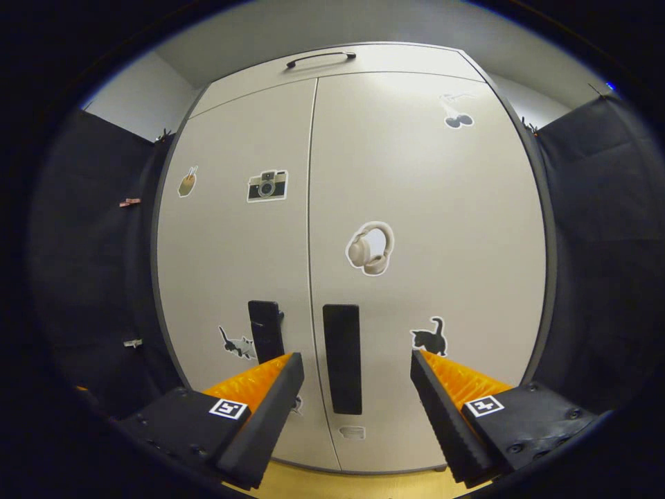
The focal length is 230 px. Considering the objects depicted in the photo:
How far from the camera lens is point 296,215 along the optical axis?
0.705 feet

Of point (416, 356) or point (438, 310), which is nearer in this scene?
point (416, 356)

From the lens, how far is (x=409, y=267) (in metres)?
0.190

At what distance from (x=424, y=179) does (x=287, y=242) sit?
15.1cm

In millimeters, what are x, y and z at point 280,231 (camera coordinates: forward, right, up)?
(218, -52, 21)

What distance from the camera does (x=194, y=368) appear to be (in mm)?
247

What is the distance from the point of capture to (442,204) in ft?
0.608

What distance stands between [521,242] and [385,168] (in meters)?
0.166

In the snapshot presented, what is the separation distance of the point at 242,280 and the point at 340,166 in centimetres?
16.9

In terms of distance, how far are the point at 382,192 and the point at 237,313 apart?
212 millimetres

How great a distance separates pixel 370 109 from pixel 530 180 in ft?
0.667

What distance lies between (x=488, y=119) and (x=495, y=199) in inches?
4.90

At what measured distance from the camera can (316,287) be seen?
0.208 m

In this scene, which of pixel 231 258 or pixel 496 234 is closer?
pixel 496 234

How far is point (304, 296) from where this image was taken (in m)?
0.210

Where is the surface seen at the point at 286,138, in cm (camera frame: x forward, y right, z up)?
(22.3, -5.6, 14.4)

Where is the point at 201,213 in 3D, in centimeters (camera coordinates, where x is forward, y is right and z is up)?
(24.3, -16.8, 5.2)

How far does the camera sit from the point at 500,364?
0.161 metres

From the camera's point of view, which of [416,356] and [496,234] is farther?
[496,234]

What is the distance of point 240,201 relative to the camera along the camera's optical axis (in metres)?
0.230

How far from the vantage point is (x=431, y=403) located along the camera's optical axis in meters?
0.079
